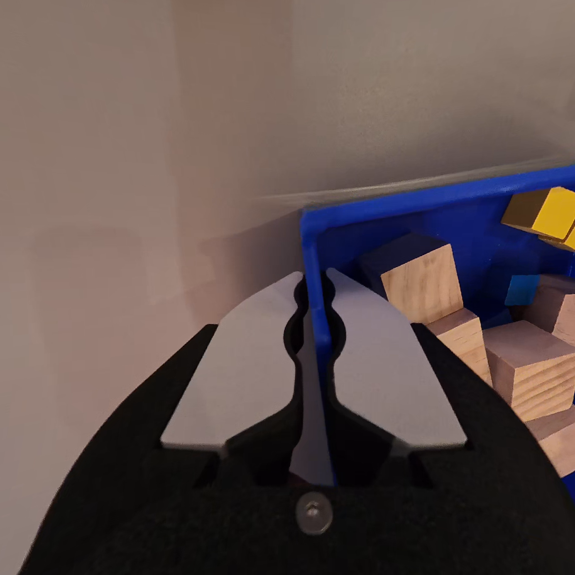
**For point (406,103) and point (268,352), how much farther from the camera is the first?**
3.0 inches

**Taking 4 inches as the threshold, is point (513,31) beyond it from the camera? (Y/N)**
Y

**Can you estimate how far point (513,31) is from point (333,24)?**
3.8 inches

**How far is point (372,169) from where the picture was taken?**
6.7 inches

